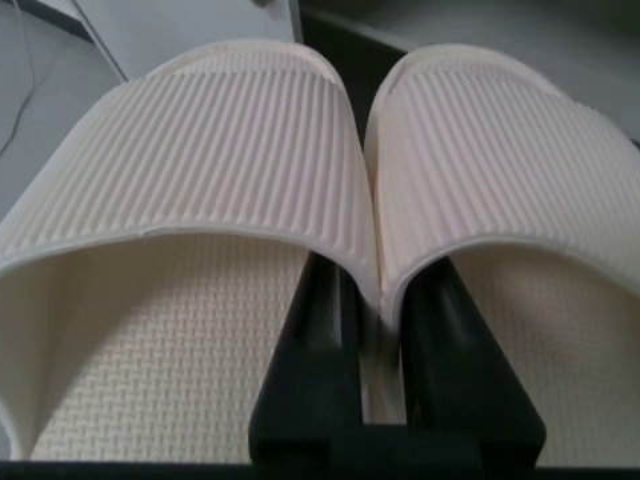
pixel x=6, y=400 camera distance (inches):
4.7
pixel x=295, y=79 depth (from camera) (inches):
6.0
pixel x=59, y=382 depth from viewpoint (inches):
5.1
